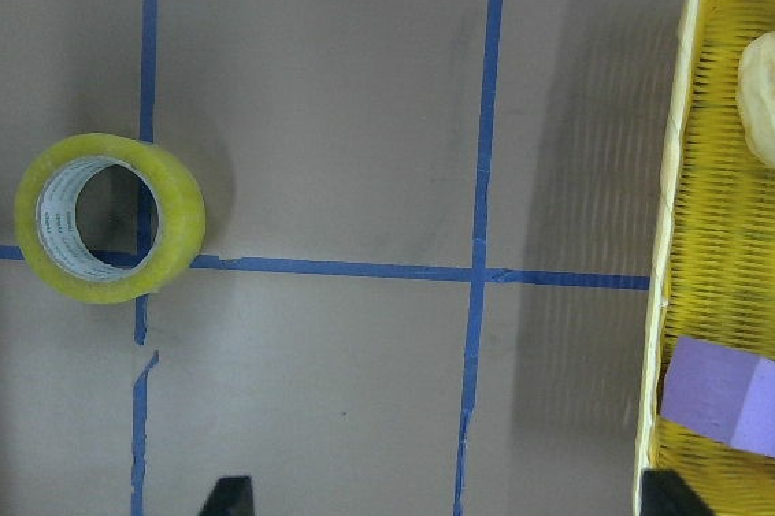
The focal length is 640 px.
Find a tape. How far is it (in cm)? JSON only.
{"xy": [56, 253], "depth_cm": 41.7}
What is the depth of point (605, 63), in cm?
45.4
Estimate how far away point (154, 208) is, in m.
0.459
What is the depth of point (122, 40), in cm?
44.6
